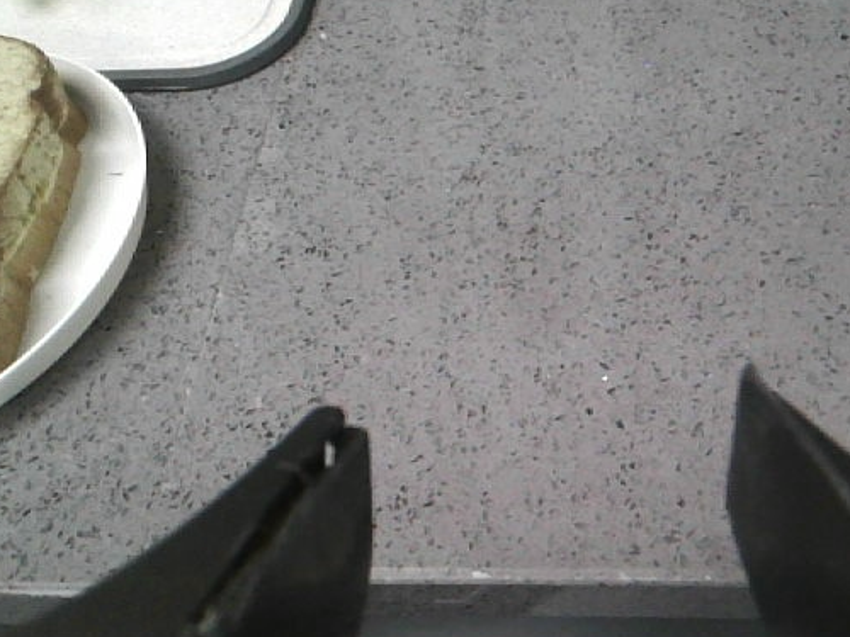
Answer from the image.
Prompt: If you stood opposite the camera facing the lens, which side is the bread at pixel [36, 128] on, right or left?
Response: Right.

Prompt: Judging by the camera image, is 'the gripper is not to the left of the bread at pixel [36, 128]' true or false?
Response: True.

